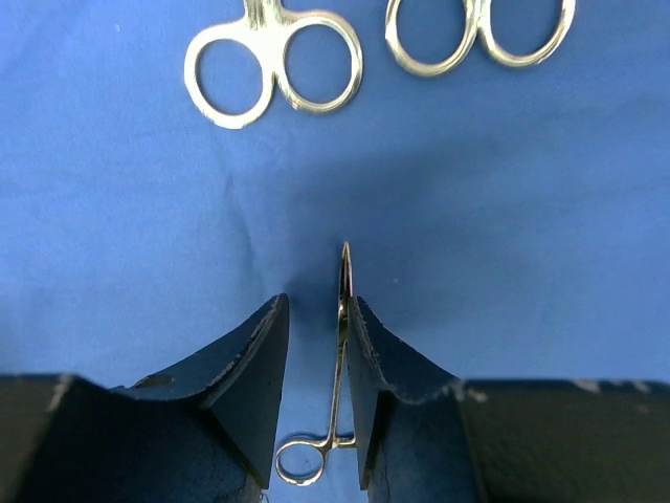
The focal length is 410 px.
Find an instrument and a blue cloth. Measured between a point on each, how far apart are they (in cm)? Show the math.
Instrument: pixel (266, 28), depth ≈ 11.9 cm
Blue cloth: pixel (496, 196), depth ≈ 13.9 cm
Difference across the image ≈ 8.8 cm
Depth difference = 13.9 − 11.9 = 2.0 cm
Straight-line distance = √(difference across the image² + depth difference²) = √(8.8² + 2.0²) = 9.0 cm
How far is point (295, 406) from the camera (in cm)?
17.8
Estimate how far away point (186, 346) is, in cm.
16.6
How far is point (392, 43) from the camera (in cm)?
12.0
